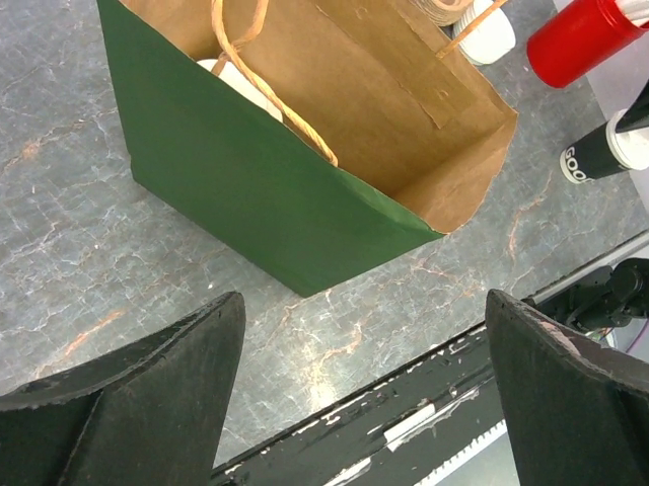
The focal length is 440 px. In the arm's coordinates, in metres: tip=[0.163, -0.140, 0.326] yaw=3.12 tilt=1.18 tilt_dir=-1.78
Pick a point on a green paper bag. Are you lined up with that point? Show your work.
Green paper bag: at (408, 113)
Where the gripper would land if it went straight down: (232, 340)
Offset right in the image ≈ 0.092 m
Offset up in the image ≈ 0.159 m
Image right, in the arm's axes = (cos(yaw), sin(yaw)) = (cos(3.12), sin(3.12)) = (-1.000, 0.022)
Image up, in the arm's axes = (-sin(yaw), cos(yaw)) = (-0.022, -1.000)
Move = offset right × image right + offset up × image up = 0.092 × (-1.000, 0.022) + 0.159 × (-0.022, -1.000) = (-0.095, -0.157) m
Target = tip + move = (0.163, -0.140) + (-0.095, -0.157) = (0.068, -0.297) m
Distance to move = √((-0.095)² + (-0.157)²) = 0.184 m
Lined up (within 0.02 m)? 0.184 ≥ 0.02, so no
